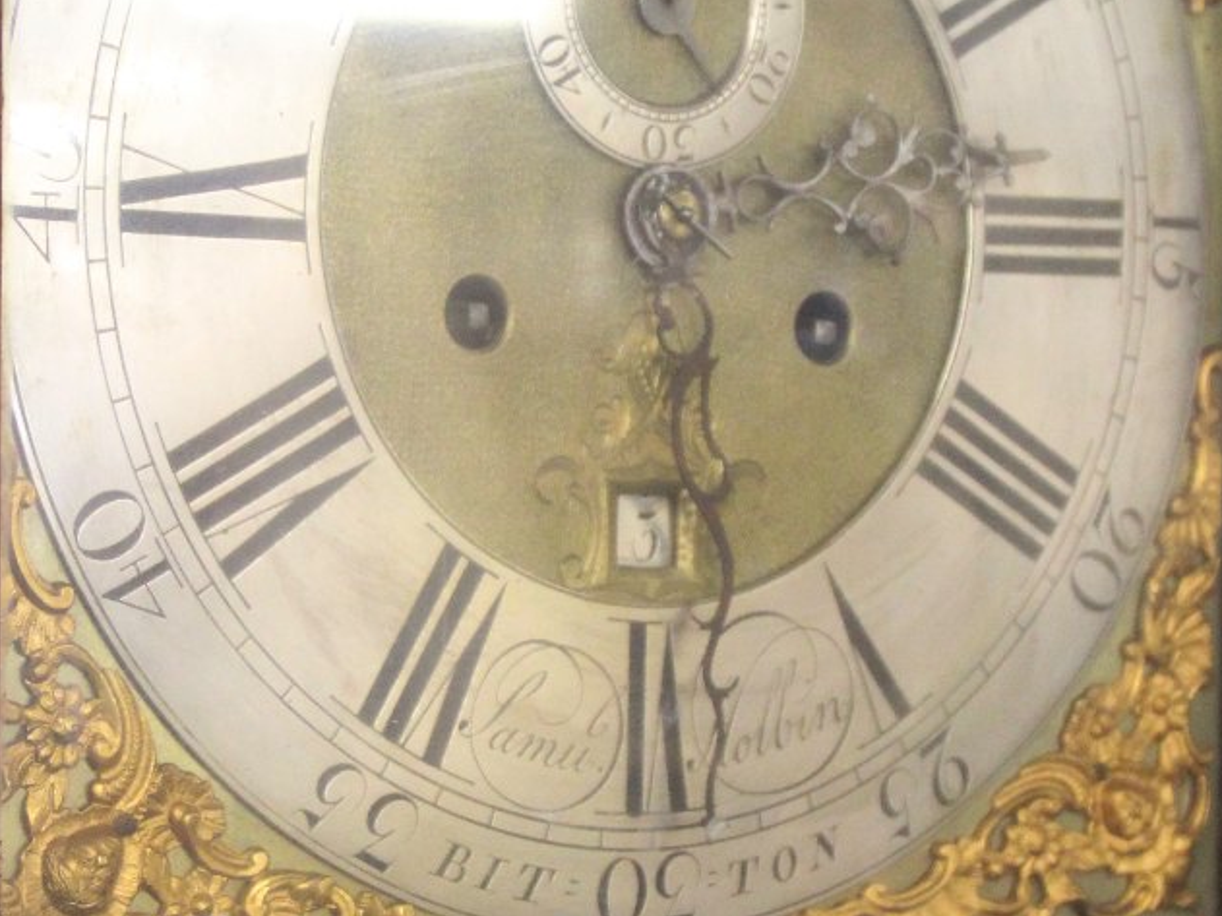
Compute the real length of the roman numeral at (266, 463). Answer: About 0.040 m.
Can I get the width of the roman numeral at (266, 463)? Answer: About 0.026 m.
The ornate pierced hand at (870, 179) width? Answer: About 0.032 m.
The ornate pierced hand at (870, 179) — depth? Answer: About 0.957 m.
